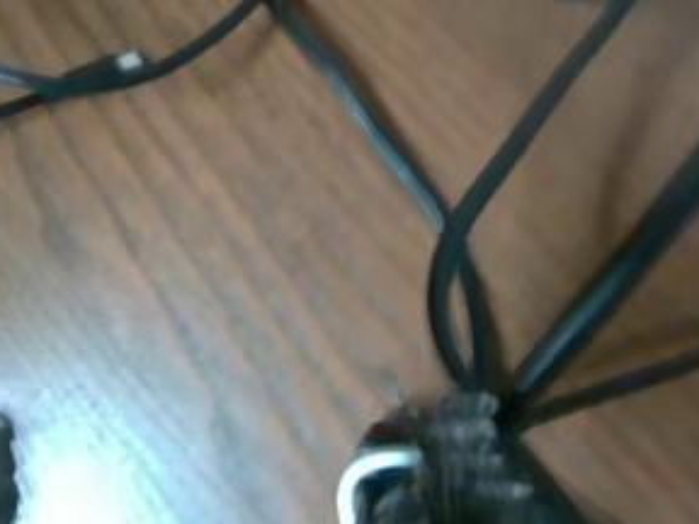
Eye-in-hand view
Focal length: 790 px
- distance from camera to pixel column 459, row 103? A rough figure will do.
- about 23 centimetres
- distance from camera to pixel column 144, row 464? A rough figure will do.
- about 23 centimetres
- distance from camera to pixel column 440, row 309? A rough figure will do.
- about 23 centimetres
- distance from camera to pixel column 671, row 491? A rough figure will do.
- about 22 centimetres
